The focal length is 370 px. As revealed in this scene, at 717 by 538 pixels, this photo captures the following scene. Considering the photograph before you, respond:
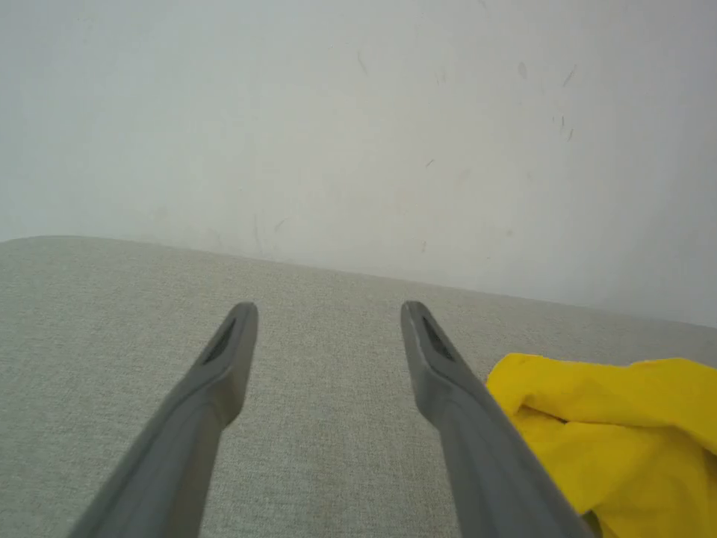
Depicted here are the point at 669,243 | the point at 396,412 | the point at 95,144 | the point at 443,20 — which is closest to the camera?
the point at 396,412

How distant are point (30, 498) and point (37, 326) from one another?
0.485 feet

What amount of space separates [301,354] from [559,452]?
0.178 m

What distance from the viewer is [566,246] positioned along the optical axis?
602mm

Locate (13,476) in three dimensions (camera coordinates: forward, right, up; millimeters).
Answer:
(175, -177, -107)

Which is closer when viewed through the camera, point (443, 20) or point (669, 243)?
point (443, 20)

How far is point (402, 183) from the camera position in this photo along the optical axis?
0.539 metres

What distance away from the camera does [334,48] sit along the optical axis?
448mm

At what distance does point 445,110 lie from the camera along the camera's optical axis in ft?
1.611

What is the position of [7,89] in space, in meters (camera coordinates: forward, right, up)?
(0.449, -0.471, 0.242)

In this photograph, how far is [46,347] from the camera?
252 mm

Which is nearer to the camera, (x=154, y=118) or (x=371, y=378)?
(x=371, y=378)

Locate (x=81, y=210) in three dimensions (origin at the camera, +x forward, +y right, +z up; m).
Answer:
(0.539, -0.425, 0.090)

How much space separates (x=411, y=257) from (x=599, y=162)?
301mm

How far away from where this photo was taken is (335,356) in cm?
29.2

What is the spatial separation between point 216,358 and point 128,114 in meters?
0.536

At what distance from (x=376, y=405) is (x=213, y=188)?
16.33 inches

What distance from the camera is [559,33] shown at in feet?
1.472

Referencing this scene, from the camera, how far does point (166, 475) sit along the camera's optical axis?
0.183 feet

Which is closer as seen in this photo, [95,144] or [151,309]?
[151,309]

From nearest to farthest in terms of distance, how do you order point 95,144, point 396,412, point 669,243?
point 396,412
point 95,144
point 669,243

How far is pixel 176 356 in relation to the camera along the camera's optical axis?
264mm

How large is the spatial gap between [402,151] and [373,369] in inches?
13.26
